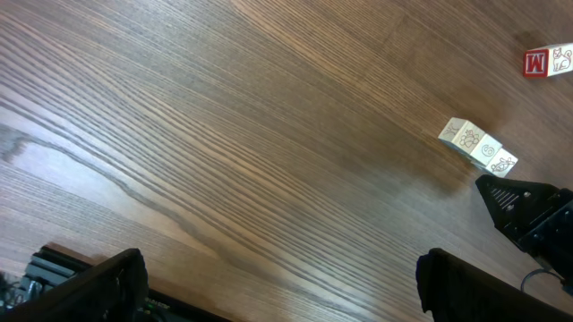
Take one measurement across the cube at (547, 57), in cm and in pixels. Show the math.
Physical size ≈ 3.2 cm
Endpoints: (546, 46), (549, 75)
Size in pixels = √((549 − 546)² + (75 − 46)²) = 29 px
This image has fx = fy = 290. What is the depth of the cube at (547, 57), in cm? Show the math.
Depth = focal length × physical size / size in pixels = 290 × 3.2 / 29 = 32.0 cm
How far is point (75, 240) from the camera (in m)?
0.35
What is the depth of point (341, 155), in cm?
35.5
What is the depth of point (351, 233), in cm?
38.6
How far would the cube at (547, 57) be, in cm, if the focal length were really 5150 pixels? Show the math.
Depth = focal length × physical size / size in pixels = 5150 × 3.2 / 29 = 568.3 cm
